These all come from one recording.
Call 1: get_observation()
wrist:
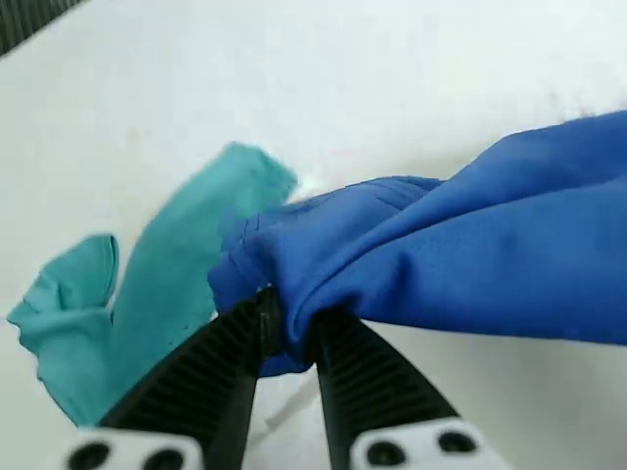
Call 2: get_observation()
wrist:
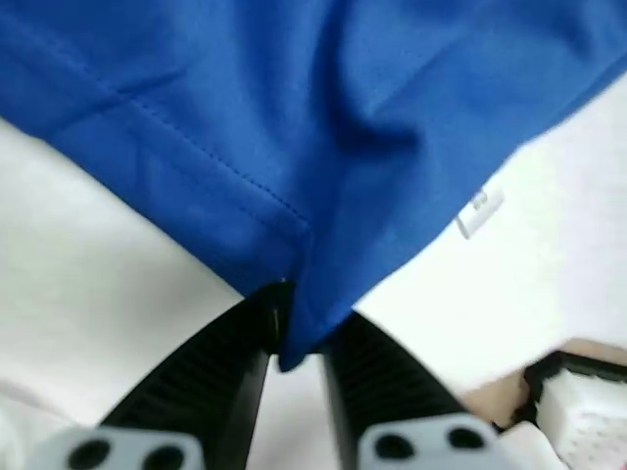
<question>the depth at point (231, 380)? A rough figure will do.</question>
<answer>around 9 cm</answer>
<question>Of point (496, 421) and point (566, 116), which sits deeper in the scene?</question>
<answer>point (496, 421)</answer>
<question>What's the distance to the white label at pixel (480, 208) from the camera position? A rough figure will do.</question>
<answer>around 13 cm</answer>
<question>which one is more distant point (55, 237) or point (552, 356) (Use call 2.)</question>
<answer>point (552, 356)</answer>
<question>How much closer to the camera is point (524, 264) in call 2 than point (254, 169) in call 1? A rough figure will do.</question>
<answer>18 cm</answer>
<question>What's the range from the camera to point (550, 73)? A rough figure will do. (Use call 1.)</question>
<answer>around 28 cm</answer>
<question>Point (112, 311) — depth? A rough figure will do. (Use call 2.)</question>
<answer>around 13 cm</answer>
